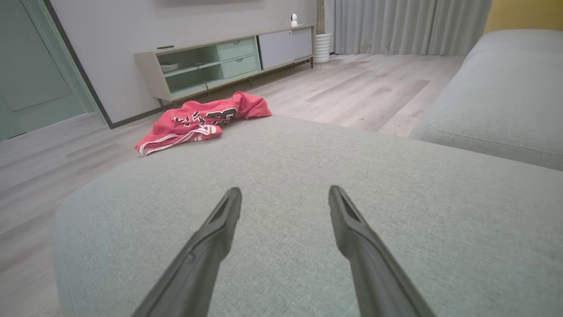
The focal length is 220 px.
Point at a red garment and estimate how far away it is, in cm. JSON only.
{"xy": [188, 123], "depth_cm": 46.4}
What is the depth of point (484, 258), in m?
0.164
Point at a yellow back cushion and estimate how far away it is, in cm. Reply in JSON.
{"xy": [515, 13], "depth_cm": 165.4}
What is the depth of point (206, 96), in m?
2.252
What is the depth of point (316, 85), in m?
2.163
